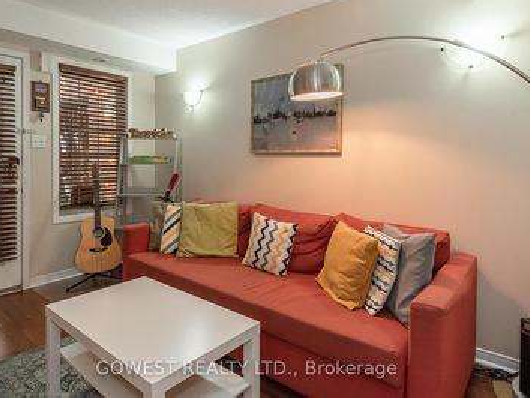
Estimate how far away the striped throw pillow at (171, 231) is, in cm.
271.1
